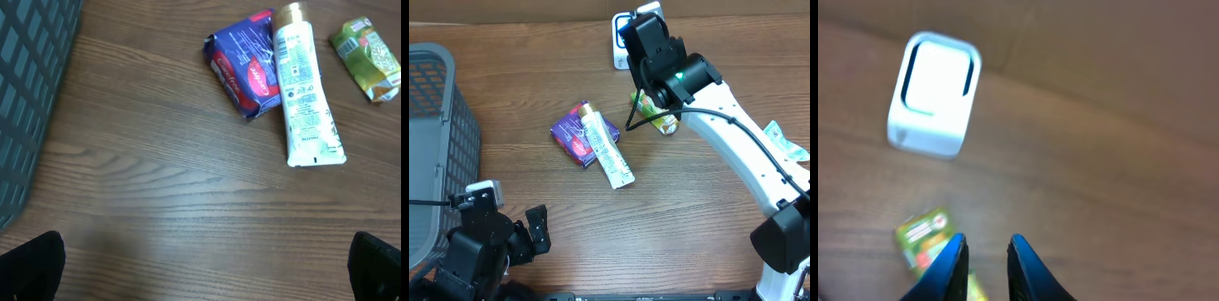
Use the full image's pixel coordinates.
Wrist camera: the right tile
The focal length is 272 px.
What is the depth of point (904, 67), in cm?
30.5
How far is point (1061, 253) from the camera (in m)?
0.349
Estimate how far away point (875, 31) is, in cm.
40.7
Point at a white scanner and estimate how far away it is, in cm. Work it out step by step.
Pixel: (931, 92)
Edge pixels: (920, 152), (948, 36)
Size in pixels = √((948 - 920)² + (152 - 36)²) = 119 px
True size ≈ 14.4 cm
Distance = focal length · true size / size in pixels = 272 · 14.4 / 119 = 32.9 cm
